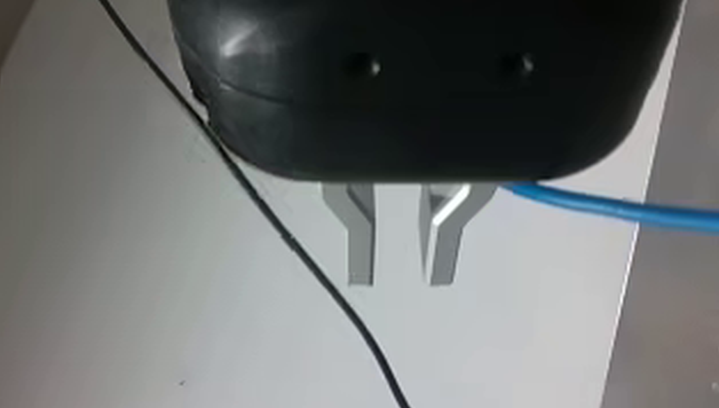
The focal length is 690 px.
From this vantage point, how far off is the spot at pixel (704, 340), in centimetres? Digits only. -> 33
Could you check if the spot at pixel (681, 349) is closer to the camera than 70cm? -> Yep.
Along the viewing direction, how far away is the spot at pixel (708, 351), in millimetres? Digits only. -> 329
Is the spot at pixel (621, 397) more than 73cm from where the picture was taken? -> Nope.
